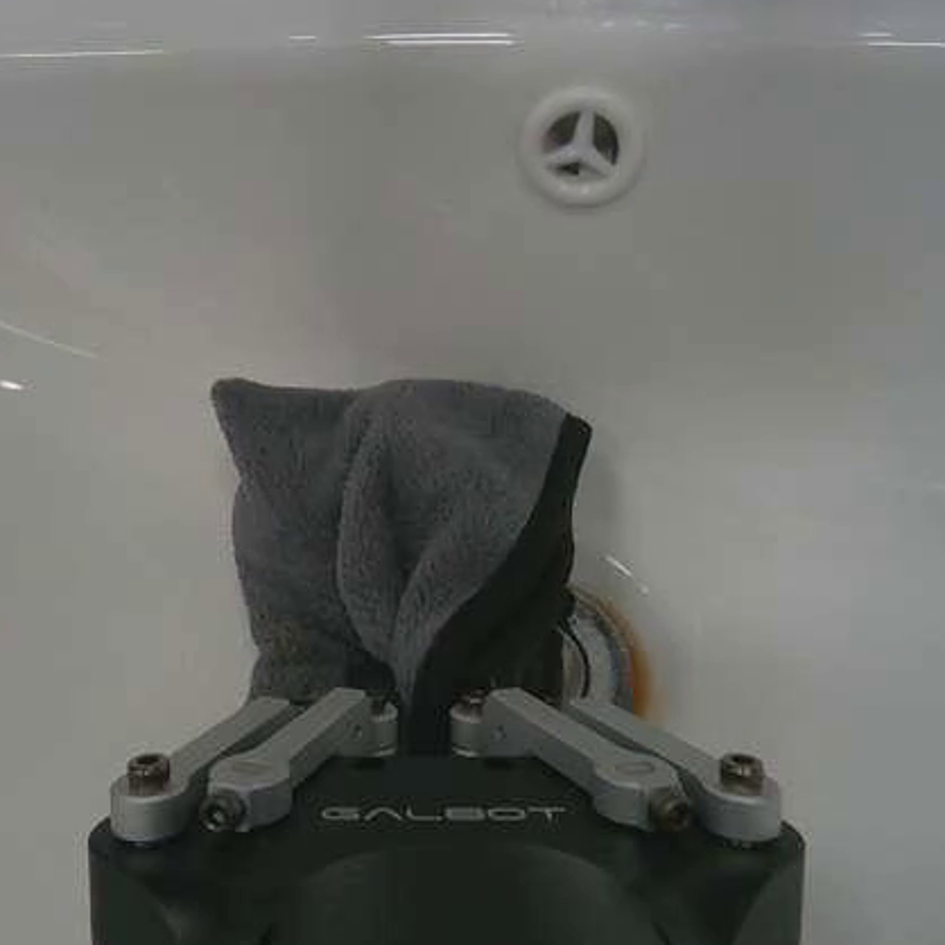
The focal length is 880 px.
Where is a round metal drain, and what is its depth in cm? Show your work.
Pixel: (577, 141)
Edges: (523, 146), (640, 146)
Span in the image = 640 − 523 = 117 px
Real span ≈ 2.7 cm
Depth = focal length × real span ÷ span in the image = 880 × 2.7 ÷ 117 = 20.3 cm
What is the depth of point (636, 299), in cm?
22.6
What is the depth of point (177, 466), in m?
0.269
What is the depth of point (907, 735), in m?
0.210
